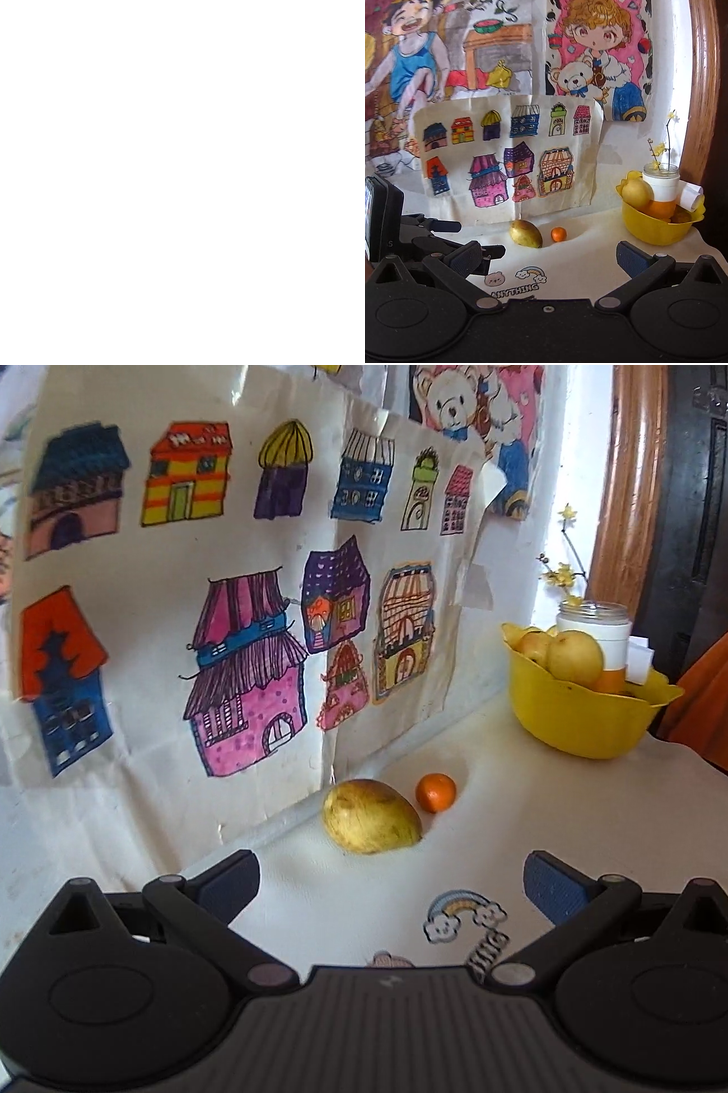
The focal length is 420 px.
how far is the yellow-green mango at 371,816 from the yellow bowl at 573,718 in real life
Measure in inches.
around 9.1 inches
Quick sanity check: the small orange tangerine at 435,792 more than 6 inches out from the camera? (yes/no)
yes
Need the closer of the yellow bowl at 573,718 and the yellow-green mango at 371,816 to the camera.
the yellow-green mango
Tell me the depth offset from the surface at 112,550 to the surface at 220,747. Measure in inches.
around 3.4 inches
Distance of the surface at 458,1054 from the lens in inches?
around 1.5 inches
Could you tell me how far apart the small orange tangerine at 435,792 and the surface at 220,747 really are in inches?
around 6.8 inches
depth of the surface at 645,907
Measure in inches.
around 2.9 inches
